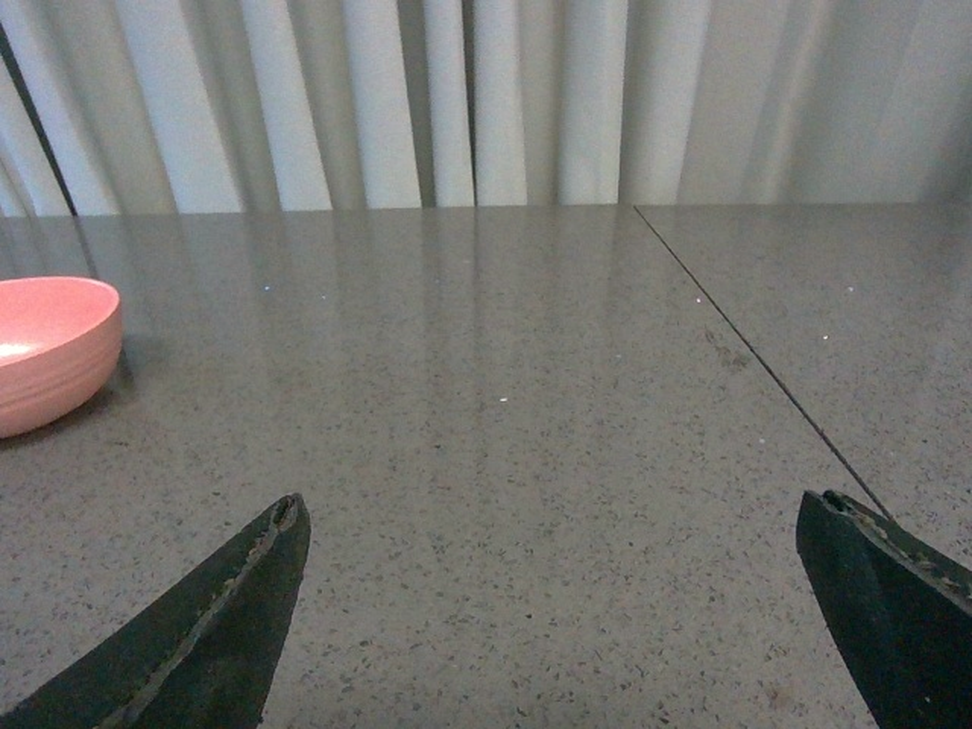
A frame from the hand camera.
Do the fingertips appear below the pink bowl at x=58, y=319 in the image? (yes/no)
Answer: yes
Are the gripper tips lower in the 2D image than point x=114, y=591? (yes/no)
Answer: no
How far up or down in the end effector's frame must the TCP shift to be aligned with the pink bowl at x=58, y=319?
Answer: down: 3.7 inches
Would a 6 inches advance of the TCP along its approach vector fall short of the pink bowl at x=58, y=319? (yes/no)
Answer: yes
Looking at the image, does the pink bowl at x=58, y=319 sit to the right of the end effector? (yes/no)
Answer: no
